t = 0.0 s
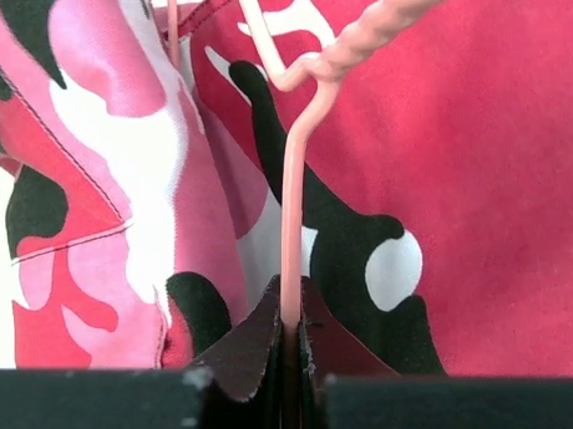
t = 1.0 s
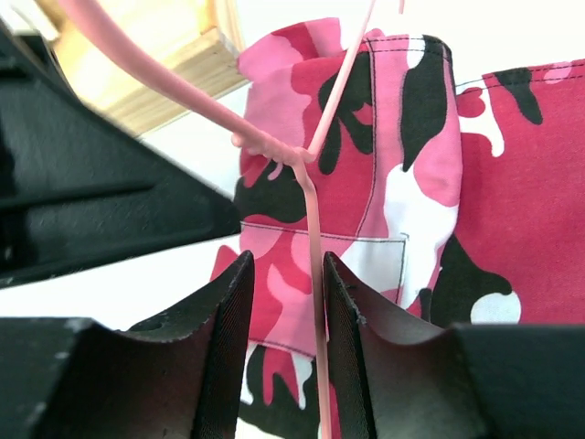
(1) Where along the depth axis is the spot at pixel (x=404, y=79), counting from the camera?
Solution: 0.184 meters
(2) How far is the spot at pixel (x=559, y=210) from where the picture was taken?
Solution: 0.167 meters
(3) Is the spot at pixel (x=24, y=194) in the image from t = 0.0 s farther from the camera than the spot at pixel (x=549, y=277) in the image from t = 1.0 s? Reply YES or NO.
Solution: YES
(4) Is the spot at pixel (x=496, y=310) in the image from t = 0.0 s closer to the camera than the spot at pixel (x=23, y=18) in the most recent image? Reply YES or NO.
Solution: YES
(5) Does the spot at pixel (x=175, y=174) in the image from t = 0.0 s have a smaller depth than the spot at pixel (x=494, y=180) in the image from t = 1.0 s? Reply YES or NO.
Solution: YES
